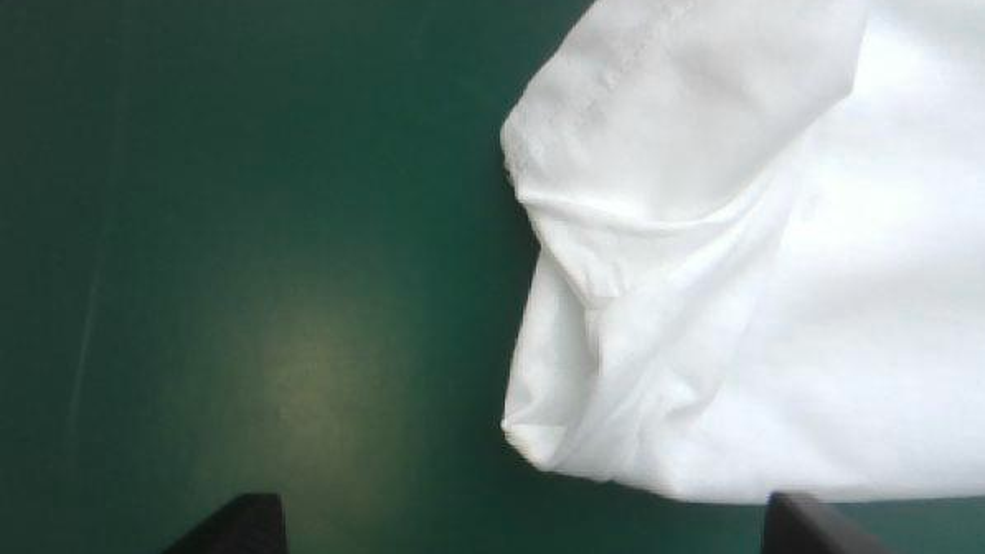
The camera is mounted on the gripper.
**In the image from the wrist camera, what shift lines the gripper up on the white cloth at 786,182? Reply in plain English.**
0.067m right and 0.034m up to line up with the white cloth at 786,182.

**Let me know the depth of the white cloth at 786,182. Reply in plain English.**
Looks like 0.210m.

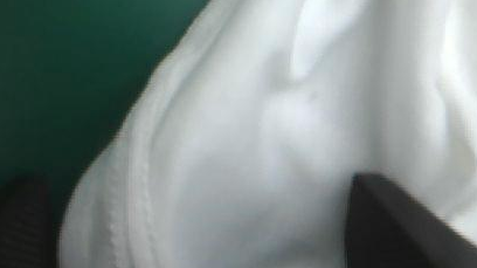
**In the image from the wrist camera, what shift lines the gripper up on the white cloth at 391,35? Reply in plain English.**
0.040m right and 0.033m up to line up with the white cloth at 391,35.

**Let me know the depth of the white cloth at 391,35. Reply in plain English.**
Looks like 0.124m.

